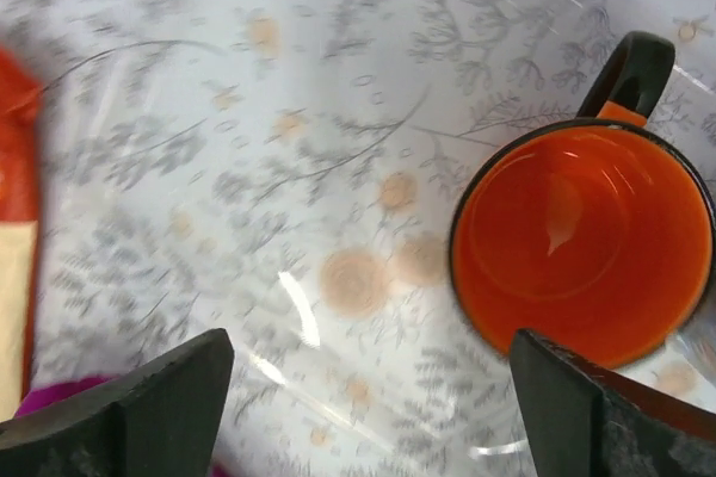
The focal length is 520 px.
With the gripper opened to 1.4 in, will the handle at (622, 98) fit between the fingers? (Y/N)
Y
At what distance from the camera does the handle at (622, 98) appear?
6.7 in
